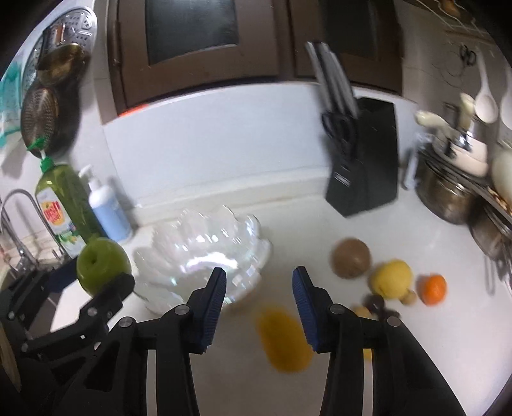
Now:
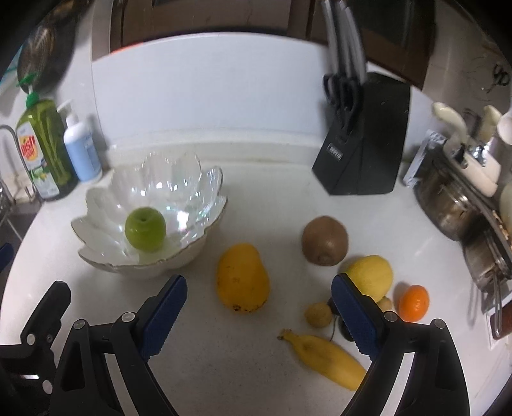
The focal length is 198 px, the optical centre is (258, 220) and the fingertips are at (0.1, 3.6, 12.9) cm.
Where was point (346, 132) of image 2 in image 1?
[349, 162]
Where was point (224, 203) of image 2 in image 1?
[268, 245]
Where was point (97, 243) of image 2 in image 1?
[158, 298]
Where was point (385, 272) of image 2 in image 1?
[404, 270]
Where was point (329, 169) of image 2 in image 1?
[341, 195]
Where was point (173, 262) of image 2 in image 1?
[237, 301]
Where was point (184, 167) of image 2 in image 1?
[220, 219]
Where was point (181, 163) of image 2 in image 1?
[216, 216]
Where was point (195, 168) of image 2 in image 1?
[229, 218]
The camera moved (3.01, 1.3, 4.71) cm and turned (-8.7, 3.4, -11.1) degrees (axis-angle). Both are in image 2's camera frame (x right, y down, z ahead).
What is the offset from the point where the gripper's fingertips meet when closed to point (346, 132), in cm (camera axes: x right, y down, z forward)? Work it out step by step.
In image 1: (349, 162)
Lens distortion: too large to triangulate
Depth ~ 26.4 cm
Right of the camera ~ 13.6 cm
Down from the camera ~ -13.6 cm
From the fingertips = (right, down, depth) - fingertips = (13.6, -13.6, 26.4) - (0.1, 3.6, 12.9) = (13.5, -17.2, 13.5) cm
Would the fingertips close on that exact spot? no
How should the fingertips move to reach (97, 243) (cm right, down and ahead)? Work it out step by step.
In image 1: (158, 298)
Lens distortion: too large to triangulate
Depth ~ 17.3 cm
Right of the camera ~ -18.9 cm
Down from the camera ~ 2.7 cm
From the fingertips = (right, down, depth) - fingertips = (-18.9, 2.7, 17.3) - (0.1, 3.6, 12.9) = (-19.0, -0.9, 4.4) cm
Would the fingertips close on that exact spot? no
